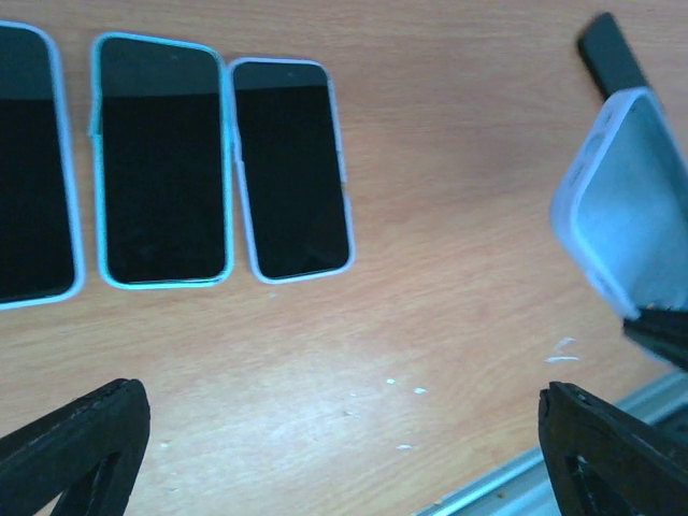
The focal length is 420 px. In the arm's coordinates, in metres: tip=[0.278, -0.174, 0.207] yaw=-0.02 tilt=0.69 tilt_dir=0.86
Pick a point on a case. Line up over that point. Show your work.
Case: pixel (634, 204)
Where the gripper would land: (203, 322)
Gap right in the image ≈ 0.196 m
Gap up in the image ≈ 0.070 m
Image right, in the arm's axes = (cos(yaw), sin(yaw)) = (cos(-0.02), sin(-0.02)) = (1.000, -0.020)
Image up, in the arm's axes = (-sin(yaw), cos(yaw)) = (0.020, 1.000)
Move = gap right · image right + gap up · image up = 0.196 · (1.000, -0.020) + 0.070 · (0.020, 1.000) = (0.197, 0.066) m
Target = tip + move = (0.278, -0.174) + (0.197, 0.066) = (0.475, -0.108) m
Distance to move = √(0.197² + 0.066²) = 0.208 m
Lined up to begin with (within 0.02 m)? 0.208 ≥ 0.02, so no
